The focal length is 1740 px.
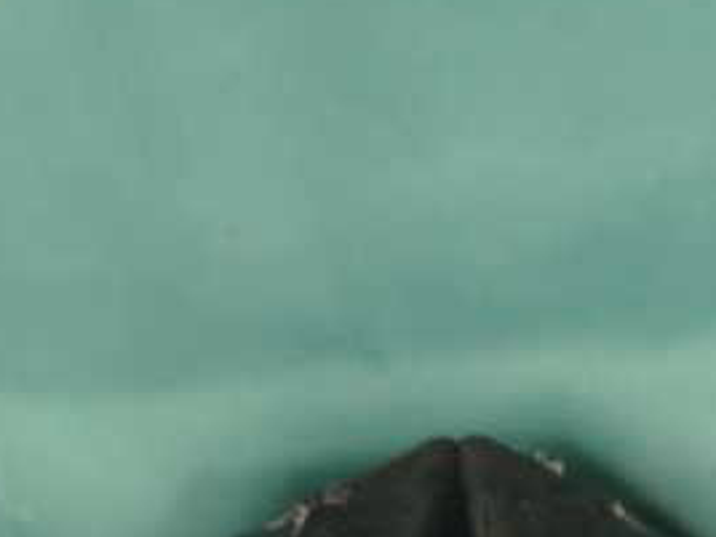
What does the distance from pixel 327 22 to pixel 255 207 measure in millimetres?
43

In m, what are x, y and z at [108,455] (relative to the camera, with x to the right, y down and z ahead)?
(-0.057, 0.043, 0.401)

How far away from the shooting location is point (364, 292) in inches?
15.30

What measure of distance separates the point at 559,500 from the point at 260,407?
0.27 metres

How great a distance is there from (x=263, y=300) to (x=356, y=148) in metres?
0.04

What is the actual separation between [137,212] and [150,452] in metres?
0.06

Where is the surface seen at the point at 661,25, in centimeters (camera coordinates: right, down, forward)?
(6.4, -5.1, 37.0)

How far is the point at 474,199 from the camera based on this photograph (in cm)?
38.2

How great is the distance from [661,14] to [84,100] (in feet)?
0.41

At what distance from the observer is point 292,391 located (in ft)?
1.30

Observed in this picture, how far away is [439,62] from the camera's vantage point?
37.4 centimetres

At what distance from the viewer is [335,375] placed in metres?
0.39

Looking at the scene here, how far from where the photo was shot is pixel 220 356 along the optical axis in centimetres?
39.4

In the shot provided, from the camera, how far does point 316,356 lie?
393 millimetres

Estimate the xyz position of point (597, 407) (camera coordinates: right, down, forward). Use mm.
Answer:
(55, 32, 394)

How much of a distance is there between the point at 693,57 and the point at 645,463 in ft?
0.31

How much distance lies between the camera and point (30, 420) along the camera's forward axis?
0.40 m

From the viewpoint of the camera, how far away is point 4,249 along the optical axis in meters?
0.39
